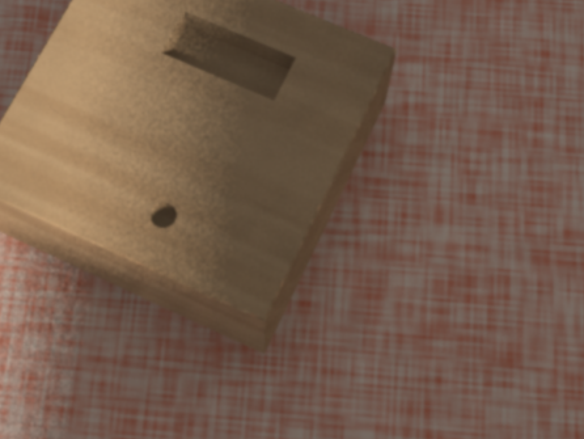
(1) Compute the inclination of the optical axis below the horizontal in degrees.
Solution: 70
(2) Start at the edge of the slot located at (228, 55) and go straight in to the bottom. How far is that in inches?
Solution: 0.3
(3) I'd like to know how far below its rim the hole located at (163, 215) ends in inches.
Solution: 0.2
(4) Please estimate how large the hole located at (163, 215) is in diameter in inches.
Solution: 0.3
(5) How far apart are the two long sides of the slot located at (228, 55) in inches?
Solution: 0.6
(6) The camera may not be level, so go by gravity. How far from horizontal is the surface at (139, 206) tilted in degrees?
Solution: 0
